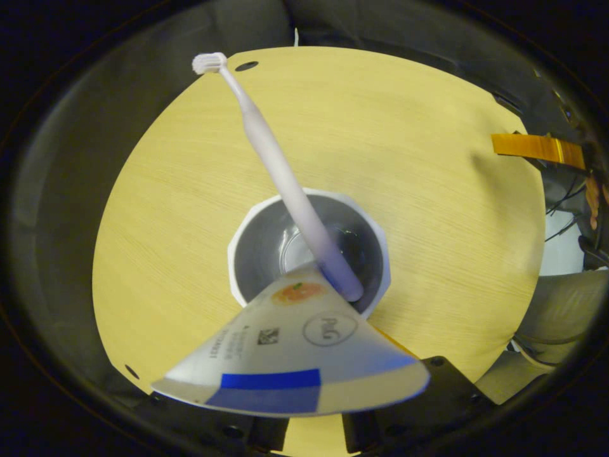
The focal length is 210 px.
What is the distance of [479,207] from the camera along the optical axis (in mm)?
203

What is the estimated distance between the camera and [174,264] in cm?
25.3

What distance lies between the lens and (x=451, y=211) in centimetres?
20.9

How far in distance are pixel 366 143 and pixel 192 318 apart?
0.378m

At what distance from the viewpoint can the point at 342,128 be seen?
24.5 cm

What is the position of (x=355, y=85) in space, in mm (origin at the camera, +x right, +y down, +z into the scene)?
(84, -282, 255)

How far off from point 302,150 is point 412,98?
232 mm

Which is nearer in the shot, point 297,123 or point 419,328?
point 419,328

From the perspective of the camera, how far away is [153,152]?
0.297 meters

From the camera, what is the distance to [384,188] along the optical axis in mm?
226

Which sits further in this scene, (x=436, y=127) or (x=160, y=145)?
(x=160, y=145)

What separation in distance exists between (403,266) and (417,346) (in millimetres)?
132

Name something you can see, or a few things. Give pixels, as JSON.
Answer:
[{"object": "cup", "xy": [304, 254]}]

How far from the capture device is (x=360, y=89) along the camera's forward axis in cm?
25.3

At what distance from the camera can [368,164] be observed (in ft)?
0.765

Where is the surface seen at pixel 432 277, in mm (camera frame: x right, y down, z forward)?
(155, 67, 203)

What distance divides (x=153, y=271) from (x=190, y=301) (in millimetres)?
96
